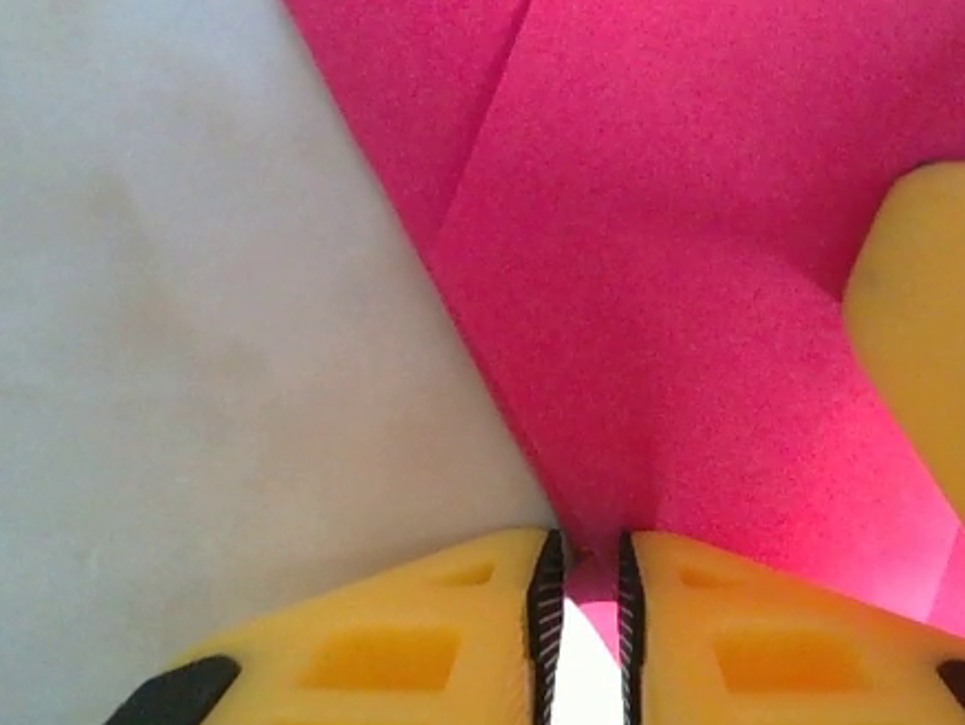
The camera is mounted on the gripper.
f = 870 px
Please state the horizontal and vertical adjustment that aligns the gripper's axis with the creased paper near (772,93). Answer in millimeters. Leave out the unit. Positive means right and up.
(16, 51)
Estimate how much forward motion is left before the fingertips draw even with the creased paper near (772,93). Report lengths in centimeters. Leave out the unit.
0.7
